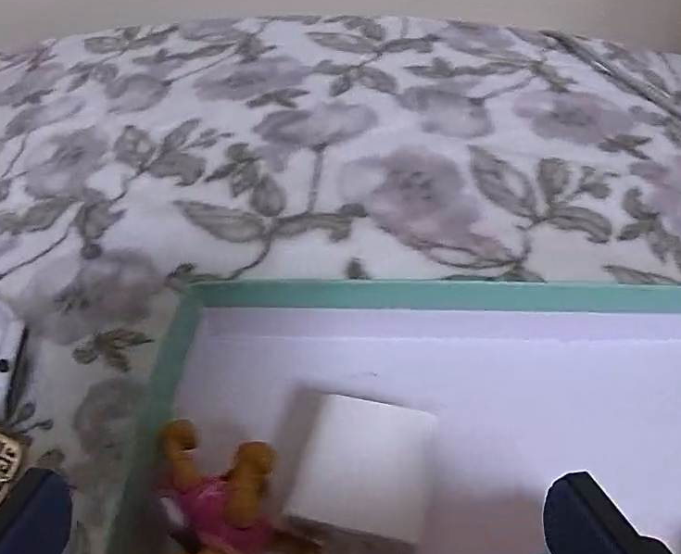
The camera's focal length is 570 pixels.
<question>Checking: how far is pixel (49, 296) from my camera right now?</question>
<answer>Somewhere near 25.1 centimetres.</answer>
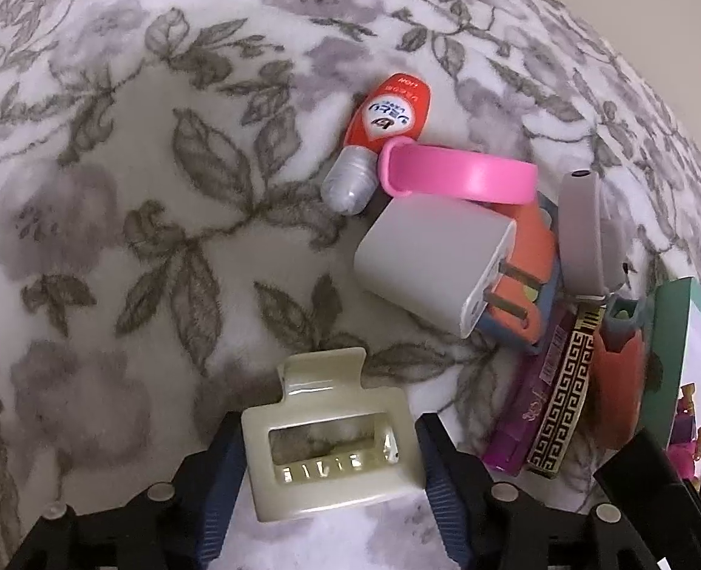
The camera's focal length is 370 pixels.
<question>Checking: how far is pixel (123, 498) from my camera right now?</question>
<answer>Somewhere near 9.8 centimetres.</answer>
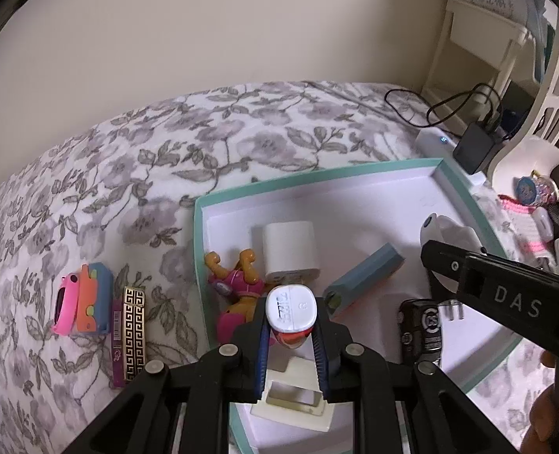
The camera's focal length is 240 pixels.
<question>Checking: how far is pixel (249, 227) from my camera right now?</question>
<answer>Somewhere near 22.0 centimetres.</answer>
